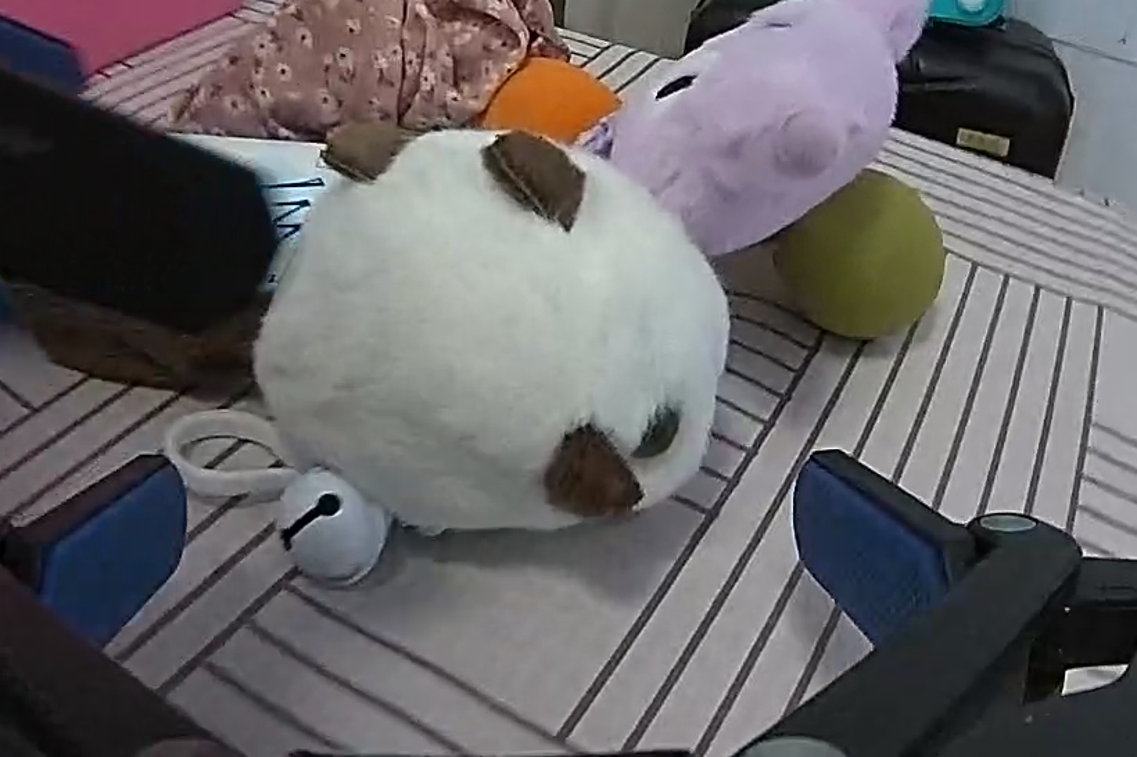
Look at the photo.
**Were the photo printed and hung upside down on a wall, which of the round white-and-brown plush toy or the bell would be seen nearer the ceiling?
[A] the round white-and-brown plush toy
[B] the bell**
B

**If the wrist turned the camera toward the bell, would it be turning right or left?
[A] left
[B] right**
A

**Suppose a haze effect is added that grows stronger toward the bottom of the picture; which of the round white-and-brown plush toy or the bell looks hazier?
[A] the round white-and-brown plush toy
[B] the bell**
B

